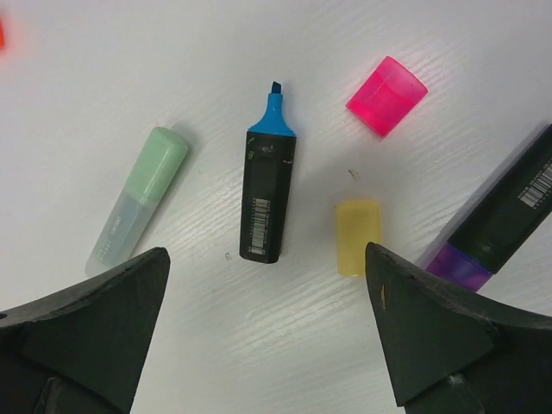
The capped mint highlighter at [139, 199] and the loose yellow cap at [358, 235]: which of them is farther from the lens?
The capped mint highlighter lies farther out.
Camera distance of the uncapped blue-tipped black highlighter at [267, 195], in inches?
Somewhere near 7.4 inches.
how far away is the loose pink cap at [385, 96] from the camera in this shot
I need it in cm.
16.5 centimeters or so.
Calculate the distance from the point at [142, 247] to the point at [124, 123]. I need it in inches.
That's roughly 3.2 inches.
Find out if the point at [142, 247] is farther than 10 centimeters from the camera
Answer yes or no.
Yes
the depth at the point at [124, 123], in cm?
The point at [124, 123] sits about 21.6 centimeters away.
